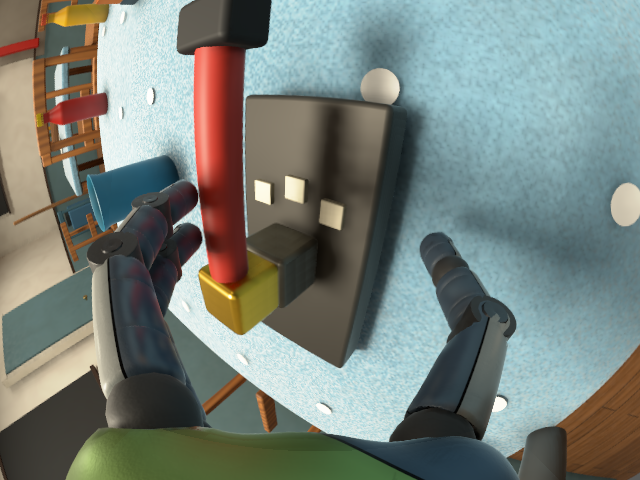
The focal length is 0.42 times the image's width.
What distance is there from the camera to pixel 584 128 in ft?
0.28

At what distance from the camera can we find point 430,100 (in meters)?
0.14

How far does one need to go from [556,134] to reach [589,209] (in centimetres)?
4.9

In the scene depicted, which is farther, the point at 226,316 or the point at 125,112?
the point at 125,112

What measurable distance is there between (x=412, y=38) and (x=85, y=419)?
2266 millimetres

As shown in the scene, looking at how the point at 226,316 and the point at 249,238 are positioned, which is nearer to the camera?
the point at 226,316

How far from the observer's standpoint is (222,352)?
19.27 inches

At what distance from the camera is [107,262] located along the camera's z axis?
56 mm

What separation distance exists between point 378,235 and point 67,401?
2.34 m

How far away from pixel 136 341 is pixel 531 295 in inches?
8.02

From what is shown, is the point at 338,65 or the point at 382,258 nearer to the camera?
the point at 338,65

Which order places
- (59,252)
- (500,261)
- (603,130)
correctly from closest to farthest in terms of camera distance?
(603,130), (500,261), (59,252)

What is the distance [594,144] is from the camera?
86 millimetres

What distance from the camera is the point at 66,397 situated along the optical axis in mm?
1071

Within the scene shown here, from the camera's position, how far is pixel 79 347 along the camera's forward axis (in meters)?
1.51

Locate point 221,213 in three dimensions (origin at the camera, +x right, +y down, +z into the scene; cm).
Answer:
(-4.4, -1.2, 11.5)

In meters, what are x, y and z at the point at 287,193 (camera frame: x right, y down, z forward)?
(-0.021, -0.031, 0.175)

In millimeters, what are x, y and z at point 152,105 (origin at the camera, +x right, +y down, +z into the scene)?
(-245, -197, 306)

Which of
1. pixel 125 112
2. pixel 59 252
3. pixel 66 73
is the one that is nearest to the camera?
pixel 125 112

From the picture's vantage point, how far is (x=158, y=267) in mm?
93

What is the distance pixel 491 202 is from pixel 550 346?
0.12m

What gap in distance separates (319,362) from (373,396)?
77 mm

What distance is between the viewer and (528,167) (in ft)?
0.38
